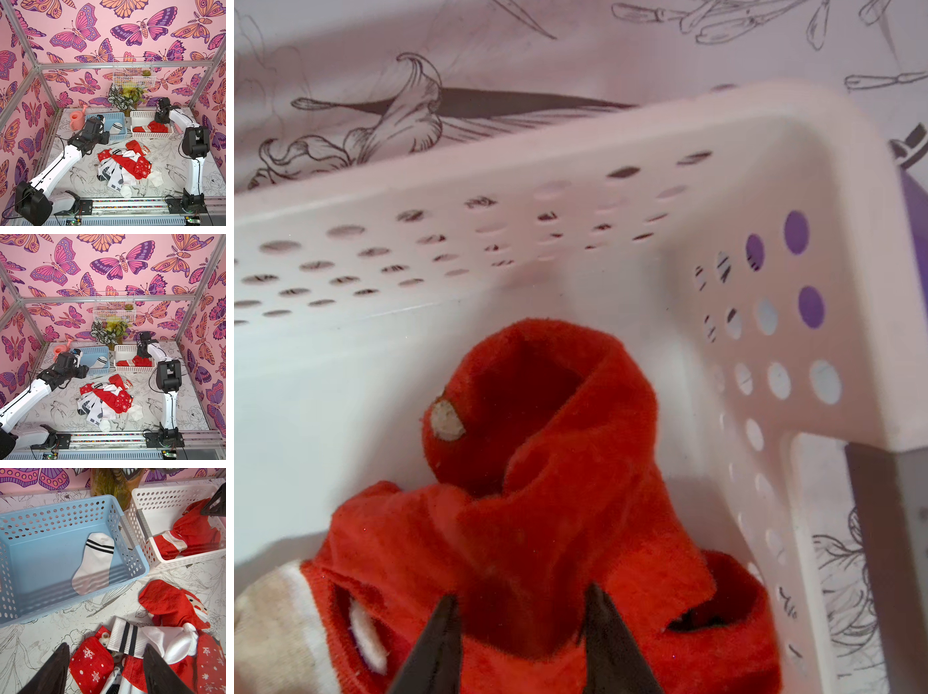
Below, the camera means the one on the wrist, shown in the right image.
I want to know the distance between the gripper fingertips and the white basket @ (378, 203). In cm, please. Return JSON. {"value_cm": 8.5}
